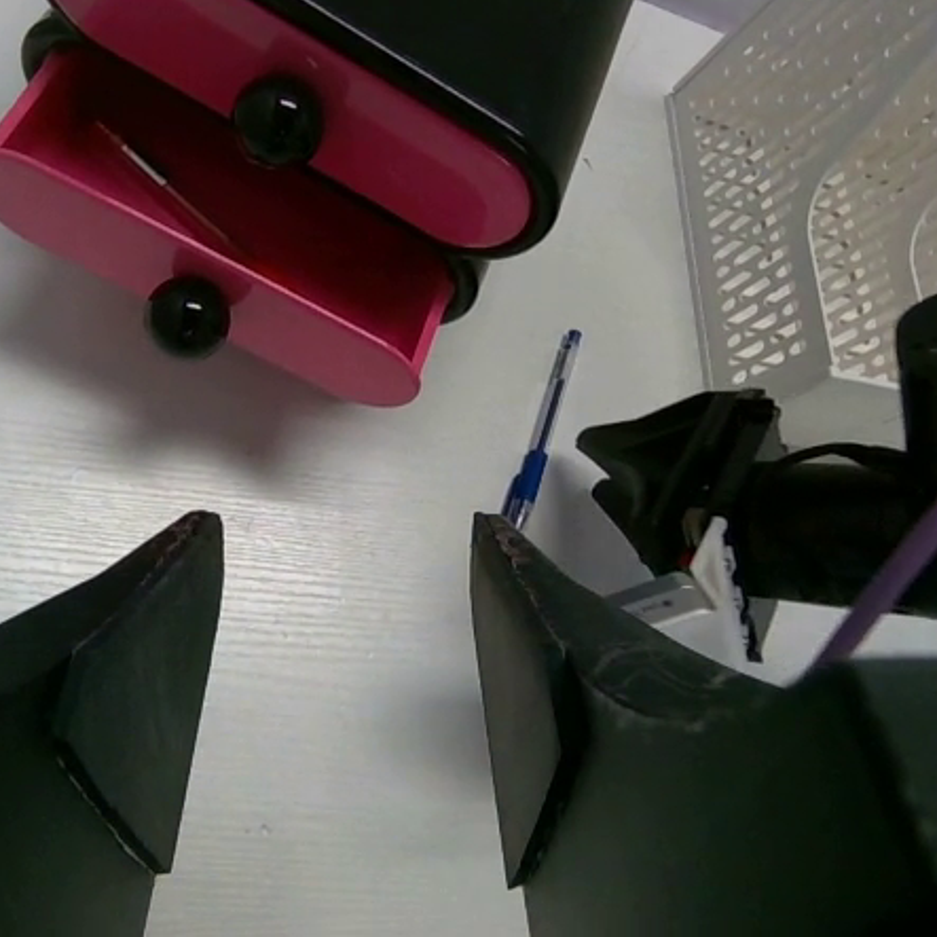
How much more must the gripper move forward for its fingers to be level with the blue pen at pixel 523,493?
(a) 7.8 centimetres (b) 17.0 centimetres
(b) 17.0 centimetres
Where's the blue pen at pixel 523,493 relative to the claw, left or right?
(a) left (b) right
(b) right
